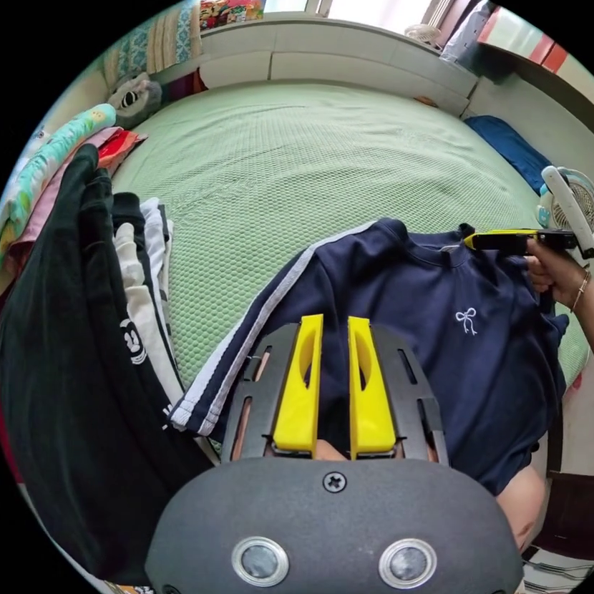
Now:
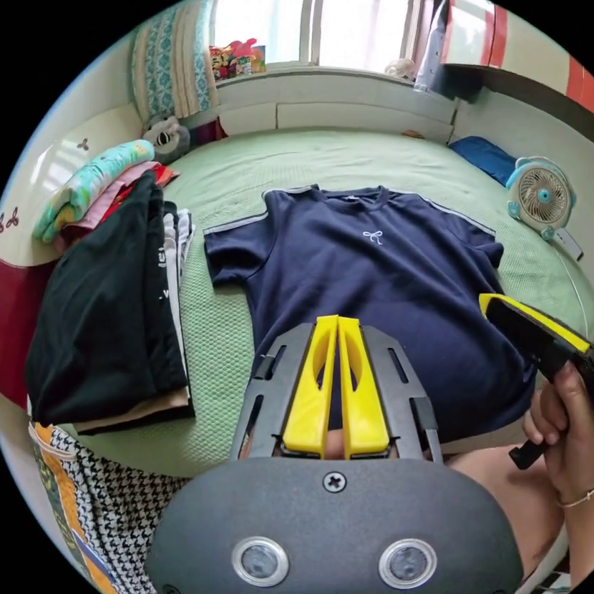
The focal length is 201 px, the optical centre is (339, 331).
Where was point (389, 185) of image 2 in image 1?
[438, 173]
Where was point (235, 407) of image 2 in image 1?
hidden
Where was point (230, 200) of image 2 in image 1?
[225, 175]
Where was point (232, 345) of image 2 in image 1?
hidden
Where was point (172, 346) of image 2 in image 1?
hidden
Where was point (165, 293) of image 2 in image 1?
[168, 411]
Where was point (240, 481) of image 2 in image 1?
on the gripper
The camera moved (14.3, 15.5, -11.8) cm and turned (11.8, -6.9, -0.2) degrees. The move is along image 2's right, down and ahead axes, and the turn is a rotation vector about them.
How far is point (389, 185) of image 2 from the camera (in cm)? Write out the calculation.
In image 1: (438, 173)
Lens distortion: too large to triangulate
Estimated depth ~ 54.7 cm
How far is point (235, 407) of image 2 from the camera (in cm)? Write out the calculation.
In image 1: hidden, so can't triangulate
Estimated depth ~ 27.4 cm
